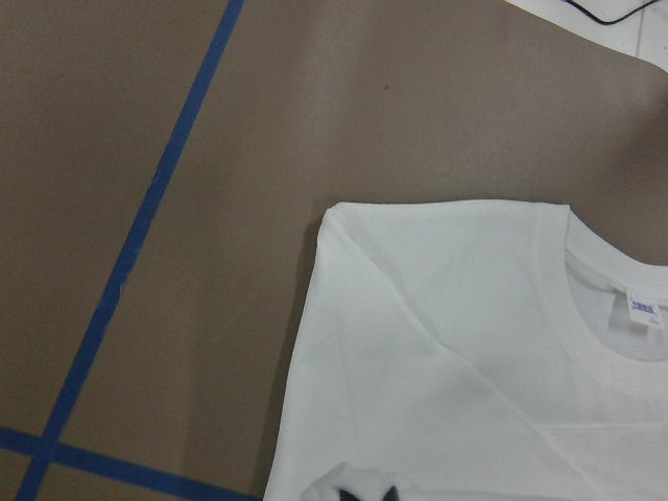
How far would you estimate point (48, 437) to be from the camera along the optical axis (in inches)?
10.23

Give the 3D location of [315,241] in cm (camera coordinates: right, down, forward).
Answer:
(-1.2, -0.8, 31.7)

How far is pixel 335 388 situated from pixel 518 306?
0.142 m

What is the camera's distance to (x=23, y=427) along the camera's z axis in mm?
258

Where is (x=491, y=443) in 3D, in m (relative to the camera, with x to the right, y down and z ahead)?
(0.102, 0.123, 0.315)

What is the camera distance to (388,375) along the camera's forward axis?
308 millimetres

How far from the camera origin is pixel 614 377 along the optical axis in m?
0.346

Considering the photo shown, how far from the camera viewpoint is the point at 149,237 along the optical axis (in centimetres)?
29.3

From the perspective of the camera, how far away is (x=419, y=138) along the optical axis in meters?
0.351

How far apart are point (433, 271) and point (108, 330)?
20.6cm

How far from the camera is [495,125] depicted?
368 mm

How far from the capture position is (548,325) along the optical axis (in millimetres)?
342

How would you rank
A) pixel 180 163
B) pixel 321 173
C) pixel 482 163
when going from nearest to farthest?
pixel 180 163 → pixel 321 173 → pixel 482 163

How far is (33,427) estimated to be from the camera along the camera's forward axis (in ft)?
0.851

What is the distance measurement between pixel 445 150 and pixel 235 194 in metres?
0.155

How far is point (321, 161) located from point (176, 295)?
0.129 meters

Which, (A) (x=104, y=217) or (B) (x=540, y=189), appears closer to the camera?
(A) (x=104, y=217)

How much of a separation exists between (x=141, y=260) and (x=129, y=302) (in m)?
0.025

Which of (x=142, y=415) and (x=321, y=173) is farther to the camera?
(x=321, y=173)

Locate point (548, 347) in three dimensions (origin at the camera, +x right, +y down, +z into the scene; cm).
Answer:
(14.9, 6.5, 33.9)

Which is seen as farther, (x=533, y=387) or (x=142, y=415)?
(x=533, y=387)

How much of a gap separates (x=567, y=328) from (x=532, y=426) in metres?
0.074

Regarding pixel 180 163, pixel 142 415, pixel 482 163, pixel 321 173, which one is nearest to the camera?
pixel 142 415
